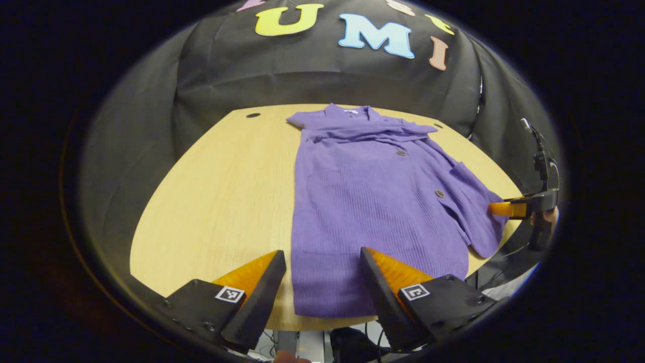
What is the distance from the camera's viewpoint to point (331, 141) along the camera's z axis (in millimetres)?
347

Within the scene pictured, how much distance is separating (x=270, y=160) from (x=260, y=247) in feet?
0.661

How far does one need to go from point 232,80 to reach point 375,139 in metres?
0.764

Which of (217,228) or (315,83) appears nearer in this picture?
(217,228)

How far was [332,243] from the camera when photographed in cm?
17.4

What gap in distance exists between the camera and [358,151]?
1.086 ft

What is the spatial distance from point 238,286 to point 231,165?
28.4 centimetres

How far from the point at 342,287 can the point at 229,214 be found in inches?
7.29

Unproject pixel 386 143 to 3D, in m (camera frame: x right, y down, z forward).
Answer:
(0.157, -0.115, 0.362)

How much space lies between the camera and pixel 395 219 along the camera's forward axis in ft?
0.647

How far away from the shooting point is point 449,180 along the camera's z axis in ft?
0.822

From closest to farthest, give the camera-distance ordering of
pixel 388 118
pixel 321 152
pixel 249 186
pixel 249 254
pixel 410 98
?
1. pixel 249 254
2. pixel 249 186
3. pixel 321 152
4. pixel 388 118
5. pixel 410 98

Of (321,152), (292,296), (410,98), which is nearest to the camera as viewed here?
(292,296)

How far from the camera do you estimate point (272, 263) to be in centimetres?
11.6

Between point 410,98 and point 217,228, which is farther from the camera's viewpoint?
point 410,98

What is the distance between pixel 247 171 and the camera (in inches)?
10.97

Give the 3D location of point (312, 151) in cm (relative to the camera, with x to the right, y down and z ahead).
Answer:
(-2.1, -7.9, 32.3)

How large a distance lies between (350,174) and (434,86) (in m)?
0.910

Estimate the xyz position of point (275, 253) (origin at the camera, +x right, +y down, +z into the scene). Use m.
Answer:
(-0.044, 0.073, 0.135)

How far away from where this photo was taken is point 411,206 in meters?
0.217

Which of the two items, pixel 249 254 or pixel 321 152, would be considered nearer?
pixel 249 254

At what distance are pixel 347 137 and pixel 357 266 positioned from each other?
304mm

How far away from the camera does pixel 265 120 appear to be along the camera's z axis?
0.501 m
